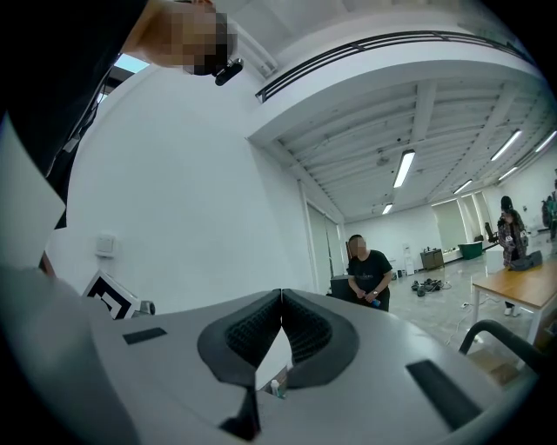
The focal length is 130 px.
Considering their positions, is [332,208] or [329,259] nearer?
[329,259]

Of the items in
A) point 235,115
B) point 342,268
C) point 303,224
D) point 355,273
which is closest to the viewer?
point 235,115

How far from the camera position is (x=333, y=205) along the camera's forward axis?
3.921 meters

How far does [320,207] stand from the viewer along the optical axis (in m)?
3.274

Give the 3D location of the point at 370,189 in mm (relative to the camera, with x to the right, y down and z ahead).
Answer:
(2289, -922, 3030)

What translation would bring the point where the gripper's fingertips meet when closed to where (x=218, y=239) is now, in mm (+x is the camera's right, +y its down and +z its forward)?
(-389, 41, 639)

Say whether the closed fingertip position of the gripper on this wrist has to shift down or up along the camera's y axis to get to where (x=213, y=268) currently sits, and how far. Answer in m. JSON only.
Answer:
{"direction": "down", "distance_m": 0.205}

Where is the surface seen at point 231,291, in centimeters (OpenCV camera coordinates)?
(-32.3, 41.9, 72.8)

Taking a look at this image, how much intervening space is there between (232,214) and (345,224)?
551.9 centimetres

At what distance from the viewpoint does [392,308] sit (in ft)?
7.037

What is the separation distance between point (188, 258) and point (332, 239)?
155.47 inches

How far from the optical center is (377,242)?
468.4 centimetres

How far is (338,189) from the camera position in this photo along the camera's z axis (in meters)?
2.999

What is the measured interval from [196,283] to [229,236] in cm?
34.8

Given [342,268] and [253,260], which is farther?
[342,268]

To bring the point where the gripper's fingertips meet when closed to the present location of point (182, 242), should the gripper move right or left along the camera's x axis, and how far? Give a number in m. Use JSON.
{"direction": "left", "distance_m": 0.502}

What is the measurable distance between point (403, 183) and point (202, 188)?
434.6 cm

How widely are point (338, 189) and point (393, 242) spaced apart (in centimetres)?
375.2

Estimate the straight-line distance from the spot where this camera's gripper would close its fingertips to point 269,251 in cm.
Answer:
104.5

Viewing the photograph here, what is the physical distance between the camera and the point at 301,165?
83.19 inches

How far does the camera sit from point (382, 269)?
47.07 inches

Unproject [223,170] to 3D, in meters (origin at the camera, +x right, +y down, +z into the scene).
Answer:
(-0.441, -0.392, 0.877)

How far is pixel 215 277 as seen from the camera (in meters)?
0.672

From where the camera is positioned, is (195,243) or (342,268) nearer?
(195,243)

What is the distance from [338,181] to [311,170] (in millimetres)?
781

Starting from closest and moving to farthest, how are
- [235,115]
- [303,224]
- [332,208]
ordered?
[235,115], [303,224], [332,208]

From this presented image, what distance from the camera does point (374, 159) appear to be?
77.01 inches
